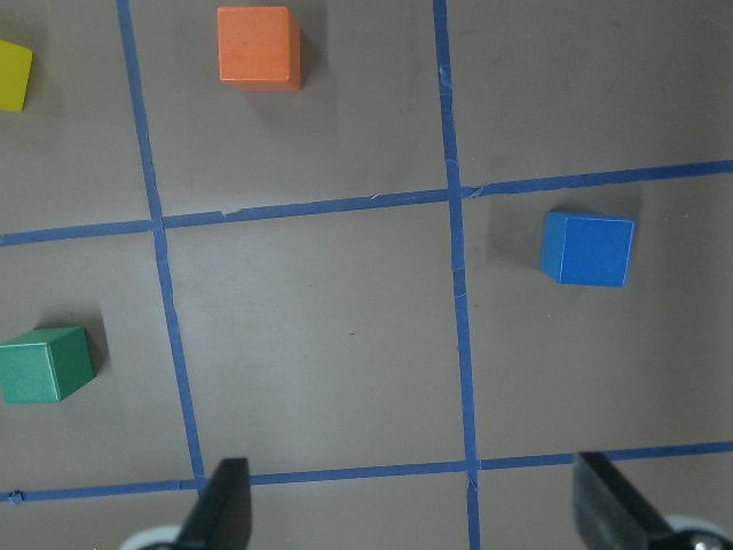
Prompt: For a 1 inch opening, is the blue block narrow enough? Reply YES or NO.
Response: NO.

